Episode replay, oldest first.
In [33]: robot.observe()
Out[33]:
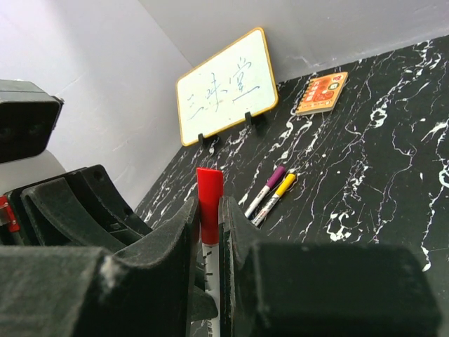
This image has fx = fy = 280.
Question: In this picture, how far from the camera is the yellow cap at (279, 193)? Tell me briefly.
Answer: Estimated at 43.0 cm.

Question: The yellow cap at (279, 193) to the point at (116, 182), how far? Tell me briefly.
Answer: About 50.4 cm.

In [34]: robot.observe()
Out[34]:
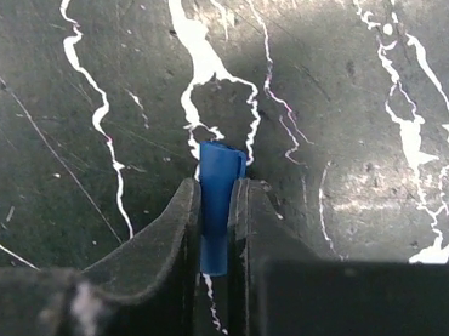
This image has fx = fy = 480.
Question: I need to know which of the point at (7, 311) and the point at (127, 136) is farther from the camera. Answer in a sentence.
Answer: The point at (127, 136) is deeper.

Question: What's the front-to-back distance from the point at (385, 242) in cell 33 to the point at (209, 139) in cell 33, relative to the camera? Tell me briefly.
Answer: Roughly 45.3 cm farther from the camera.

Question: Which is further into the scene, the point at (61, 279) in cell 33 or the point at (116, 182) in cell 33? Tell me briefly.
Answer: Probably the point at (116, 182) in cell 33.

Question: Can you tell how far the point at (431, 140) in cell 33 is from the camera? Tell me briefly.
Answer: Close to 33.6 cm.

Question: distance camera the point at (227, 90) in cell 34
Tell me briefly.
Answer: Roughly 14.8 cm from the viewpoint.

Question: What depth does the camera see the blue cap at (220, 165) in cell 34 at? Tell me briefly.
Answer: About 14.4 cm.

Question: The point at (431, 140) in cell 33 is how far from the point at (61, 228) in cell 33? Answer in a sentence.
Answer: It comes to 39.6 cm.

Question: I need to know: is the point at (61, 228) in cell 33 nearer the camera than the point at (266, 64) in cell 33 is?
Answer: Yes.

